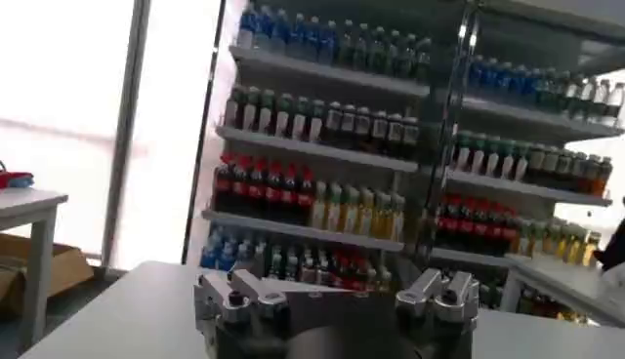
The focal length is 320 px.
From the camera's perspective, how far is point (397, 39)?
4.738 feet

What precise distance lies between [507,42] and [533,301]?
126.6cm

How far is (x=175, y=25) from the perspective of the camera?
1.87m

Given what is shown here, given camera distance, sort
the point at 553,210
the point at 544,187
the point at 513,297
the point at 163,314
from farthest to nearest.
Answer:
the point at 553,210
the point at 544,187
the point at 513,297
the point at 163,314

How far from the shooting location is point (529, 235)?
4.920 ft

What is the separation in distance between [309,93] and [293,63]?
303 millimetres

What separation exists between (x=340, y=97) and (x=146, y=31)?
122.1cm

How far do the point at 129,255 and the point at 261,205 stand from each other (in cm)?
114.5

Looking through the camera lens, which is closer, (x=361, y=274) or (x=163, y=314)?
(x=163, y=314)

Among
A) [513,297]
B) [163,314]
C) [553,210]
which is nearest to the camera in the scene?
[163,314]

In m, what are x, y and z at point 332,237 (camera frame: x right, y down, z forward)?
(0.082, 0.232, 1.389)

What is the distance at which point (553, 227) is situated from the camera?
151.8cm

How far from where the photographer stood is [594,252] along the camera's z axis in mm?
1399

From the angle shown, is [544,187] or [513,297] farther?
[544,187]

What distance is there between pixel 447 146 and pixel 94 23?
204.5 centimetres

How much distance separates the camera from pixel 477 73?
1.48 meters

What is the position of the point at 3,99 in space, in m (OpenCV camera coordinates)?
(-1.797, -0.486, 1.861)

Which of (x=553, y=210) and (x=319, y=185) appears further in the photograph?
(x=553, y=210)

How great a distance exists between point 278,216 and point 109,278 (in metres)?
1.32

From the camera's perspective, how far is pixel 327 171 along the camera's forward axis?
5.638 feet

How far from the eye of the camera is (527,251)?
4.922 ft

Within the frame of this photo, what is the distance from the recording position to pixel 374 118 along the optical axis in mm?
1441

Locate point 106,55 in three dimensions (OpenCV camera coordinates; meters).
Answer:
(-1.210, -0.754, 1.871)
